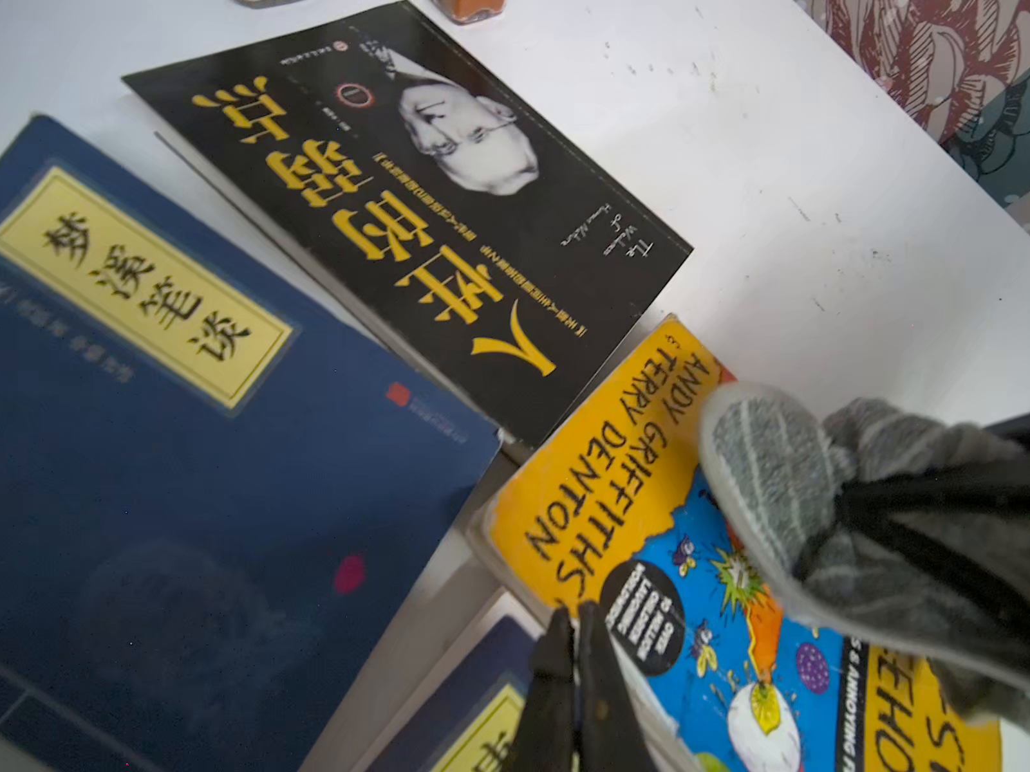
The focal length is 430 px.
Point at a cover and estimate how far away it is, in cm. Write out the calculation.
Location: (452, 213)
Edge pixels: (250, 45), (609, 354)
Size in the image = √((609 − 250)² + (354 − 45)²) = 474 px
Actual size ≈ 22.9 cm
Distance = focal length × actual size / size in the image = 430 × 22.9 / 474 = 20.8 cm
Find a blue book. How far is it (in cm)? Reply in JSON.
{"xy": [215, 473], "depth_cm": 13.8}
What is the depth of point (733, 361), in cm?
24.3
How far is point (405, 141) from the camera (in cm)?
21.9
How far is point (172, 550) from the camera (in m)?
0.131
